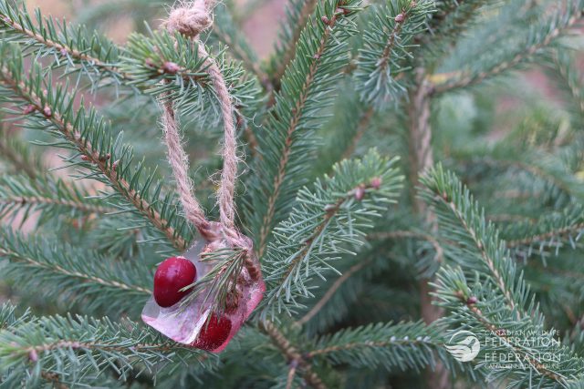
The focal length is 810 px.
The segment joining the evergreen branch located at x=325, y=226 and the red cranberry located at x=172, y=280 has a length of 5.3 cm.
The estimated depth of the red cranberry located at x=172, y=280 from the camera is 26.2 cm.
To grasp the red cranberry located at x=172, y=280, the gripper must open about 1.3 cm.
